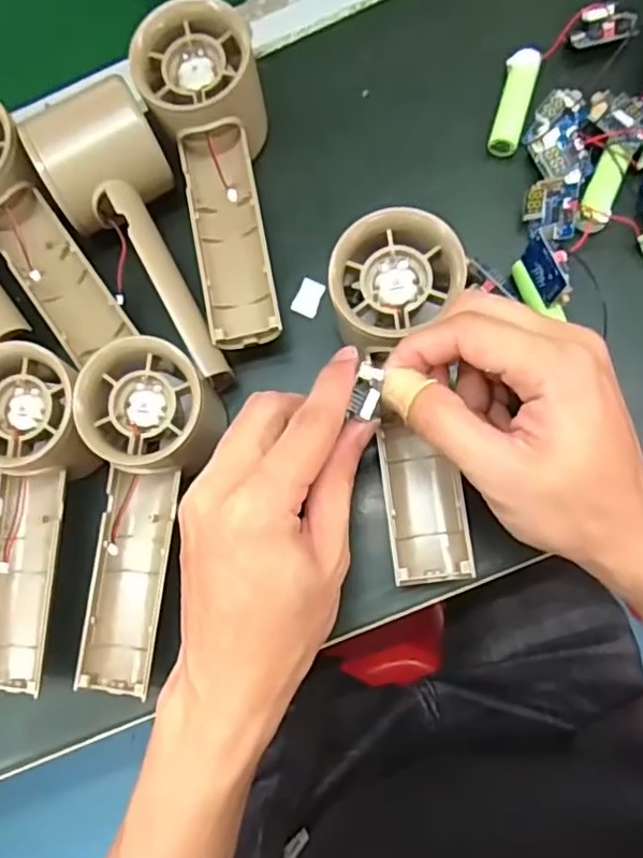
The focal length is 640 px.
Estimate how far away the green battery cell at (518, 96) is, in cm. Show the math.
Edge pixels: (528, 46), (500, 158)
Physical size ≈ 5.8 cm
Size in the image = √((528 − 500)² + (158 − 46)²) = 115 px
Depth = focal length × physical size / size in the image = 640 × 5.8 / 115 = 32.3 cm
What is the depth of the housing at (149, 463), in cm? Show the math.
Edge pixels: (144, 336), (144, 699)
Physical size ≈ 16.6 cm
Size in the image = 699 − 336 = 363 px
Depth = focal length × physical size / size in the image = 640 × 16.6 / 363 = 29.3 cm
